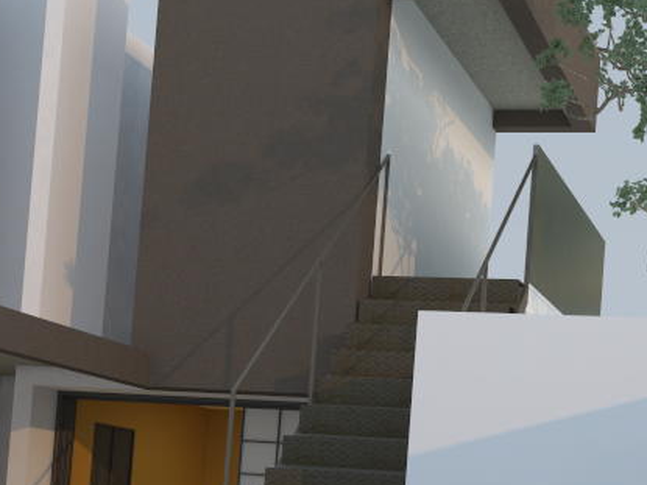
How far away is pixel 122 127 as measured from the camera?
14250mm

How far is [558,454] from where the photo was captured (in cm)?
713

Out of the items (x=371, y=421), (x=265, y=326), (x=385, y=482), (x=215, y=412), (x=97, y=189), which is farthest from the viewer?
(x=215, y=412)

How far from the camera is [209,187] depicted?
418 inches

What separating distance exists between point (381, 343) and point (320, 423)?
3.19 feet

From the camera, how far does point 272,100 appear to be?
34.8ft

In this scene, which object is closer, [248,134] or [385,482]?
[385,482]

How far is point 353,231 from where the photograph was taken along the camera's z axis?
1015 centimetres

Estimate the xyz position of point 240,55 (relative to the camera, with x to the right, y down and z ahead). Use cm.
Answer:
(-59, -135, 1076)

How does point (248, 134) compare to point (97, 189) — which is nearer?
point (248, 134)

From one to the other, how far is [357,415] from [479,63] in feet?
15.3

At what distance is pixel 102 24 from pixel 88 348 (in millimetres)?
3601

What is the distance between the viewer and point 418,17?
37.4 feet

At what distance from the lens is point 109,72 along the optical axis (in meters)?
12.4

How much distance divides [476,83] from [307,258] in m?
3.53

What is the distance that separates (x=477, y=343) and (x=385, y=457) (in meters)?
1.35

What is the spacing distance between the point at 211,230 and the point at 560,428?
4096 millimetres

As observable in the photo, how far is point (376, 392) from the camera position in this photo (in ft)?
29.7

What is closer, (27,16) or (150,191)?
(150,191)

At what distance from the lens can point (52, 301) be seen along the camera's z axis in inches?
451

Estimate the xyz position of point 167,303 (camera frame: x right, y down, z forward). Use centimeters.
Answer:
(-115, 46, 1054)

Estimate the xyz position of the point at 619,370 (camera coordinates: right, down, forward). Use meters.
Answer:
(1.55, 0.65, 7.12)

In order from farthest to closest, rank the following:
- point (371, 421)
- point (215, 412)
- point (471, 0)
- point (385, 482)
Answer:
point (215, 412) → point (471, 0) → point (371, 421) → point (385, 482)
